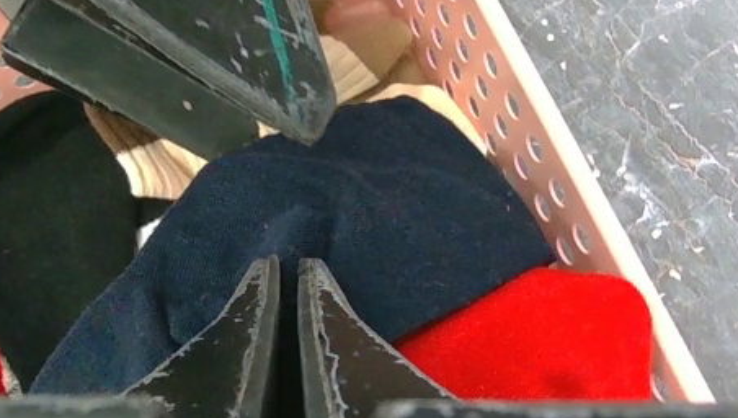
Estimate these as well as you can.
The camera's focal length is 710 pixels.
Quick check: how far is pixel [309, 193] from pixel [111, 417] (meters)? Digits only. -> 0.136
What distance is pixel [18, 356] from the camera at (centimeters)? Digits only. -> 22.7
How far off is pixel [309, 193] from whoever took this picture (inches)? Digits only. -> 6.7
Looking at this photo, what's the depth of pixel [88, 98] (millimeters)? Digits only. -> 192
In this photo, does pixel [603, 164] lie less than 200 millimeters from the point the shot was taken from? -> no
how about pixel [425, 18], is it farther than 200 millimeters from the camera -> yes
